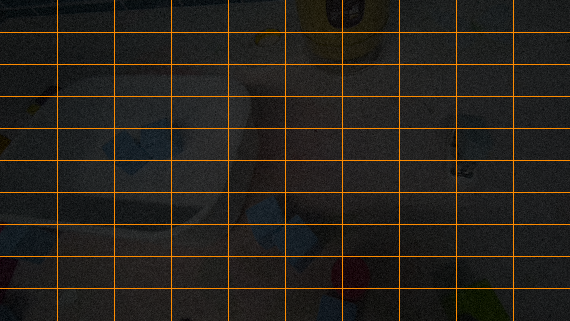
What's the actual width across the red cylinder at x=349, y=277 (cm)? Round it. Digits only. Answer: 3
